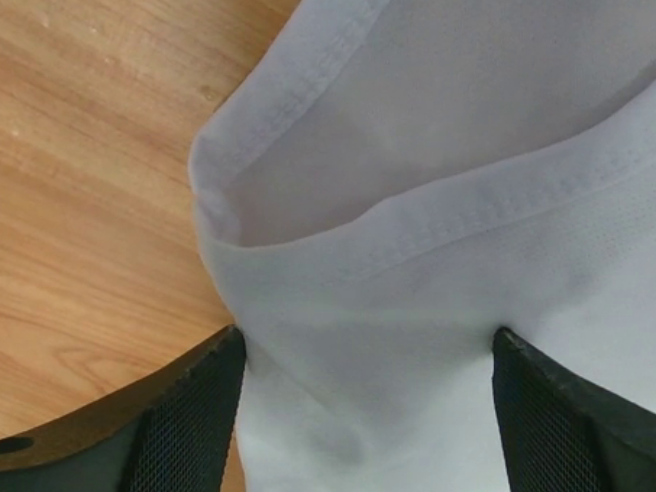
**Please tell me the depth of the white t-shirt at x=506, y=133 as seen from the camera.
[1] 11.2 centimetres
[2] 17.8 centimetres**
[1] 11.2 centimetres

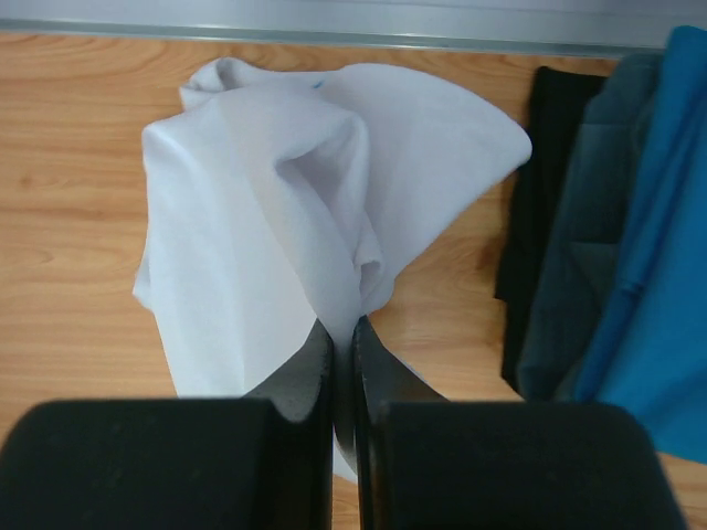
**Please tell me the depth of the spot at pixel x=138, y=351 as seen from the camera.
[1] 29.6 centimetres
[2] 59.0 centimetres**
[1] 29.6 centimetres

